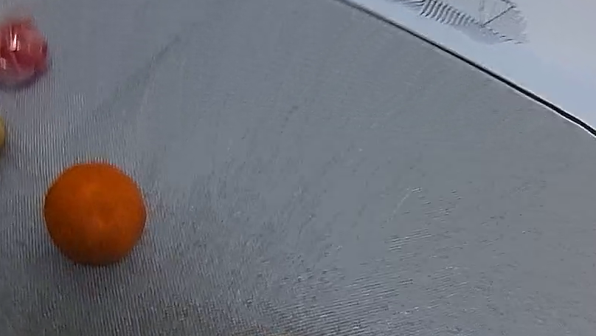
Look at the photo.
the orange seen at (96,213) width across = 3.7 centimeters.
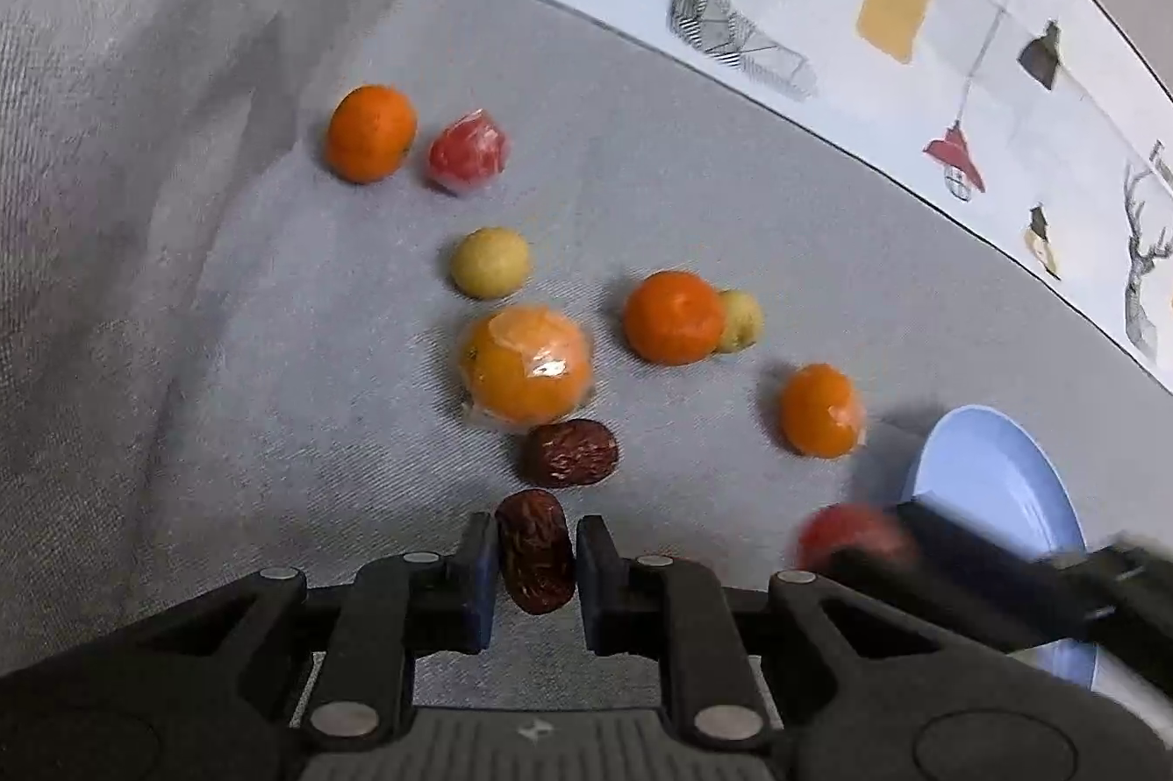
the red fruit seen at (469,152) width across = 3.3 centimeters.
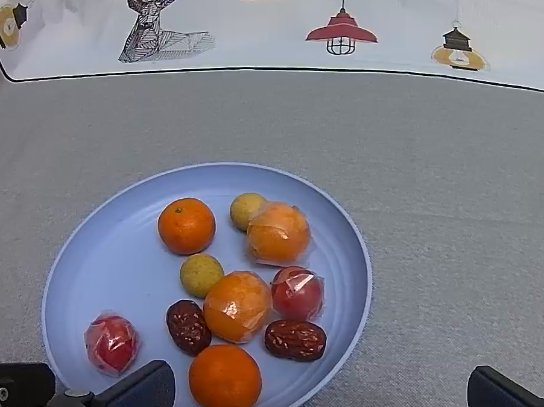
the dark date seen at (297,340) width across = 2.0 centimeters.
